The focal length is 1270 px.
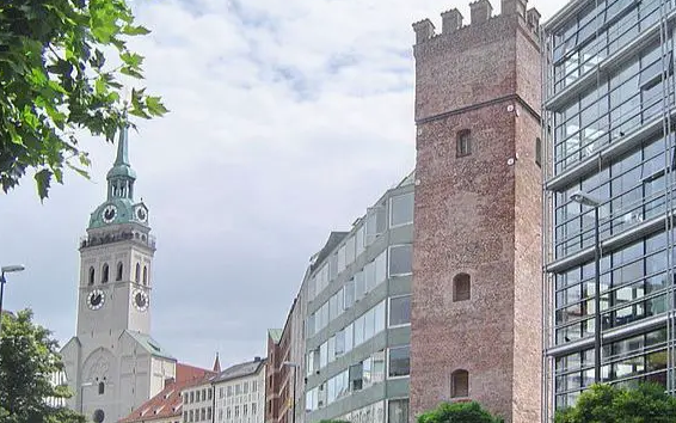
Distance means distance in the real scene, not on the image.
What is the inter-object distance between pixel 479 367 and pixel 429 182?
8.69 meters

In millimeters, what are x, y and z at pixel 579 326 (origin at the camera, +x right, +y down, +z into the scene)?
(7840, 3736, 41118)

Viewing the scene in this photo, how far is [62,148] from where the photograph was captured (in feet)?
31.2

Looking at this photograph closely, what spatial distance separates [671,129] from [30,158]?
29866 millimetres

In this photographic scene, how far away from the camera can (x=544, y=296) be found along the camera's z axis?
44.8 metres

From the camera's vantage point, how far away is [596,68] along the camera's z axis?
136 feet

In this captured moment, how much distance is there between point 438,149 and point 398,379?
1043 centimetres

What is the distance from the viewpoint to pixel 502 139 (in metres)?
54.4

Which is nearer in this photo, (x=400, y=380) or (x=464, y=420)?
(x=464, y=420)

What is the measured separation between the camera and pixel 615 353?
126 feet

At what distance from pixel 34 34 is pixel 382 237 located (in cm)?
5140

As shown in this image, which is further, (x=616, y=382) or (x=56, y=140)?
(x=616, y=382)

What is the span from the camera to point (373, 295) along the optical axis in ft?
200

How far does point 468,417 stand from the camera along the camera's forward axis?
41.6 m

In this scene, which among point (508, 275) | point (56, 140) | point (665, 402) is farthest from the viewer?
point (508, 275)

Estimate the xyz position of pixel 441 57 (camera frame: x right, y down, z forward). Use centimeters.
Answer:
(462, -687, 5679)

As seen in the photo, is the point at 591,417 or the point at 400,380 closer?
the point at 591,417

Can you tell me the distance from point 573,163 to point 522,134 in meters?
12.0

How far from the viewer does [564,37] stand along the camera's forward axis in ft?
148

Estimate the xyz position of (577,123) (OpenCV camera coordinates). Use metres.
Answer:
(8.26, -3.03, 43.79)

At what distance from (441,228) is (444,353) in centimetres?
539

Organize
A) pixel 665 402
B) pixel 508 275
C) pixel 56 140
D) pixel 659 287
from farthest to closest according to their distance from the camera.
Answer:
pixel 508 275 > pixel 659 287 > pixel 665 402 > pixel 56 140

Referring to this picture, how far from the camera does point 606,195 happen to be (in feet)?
133
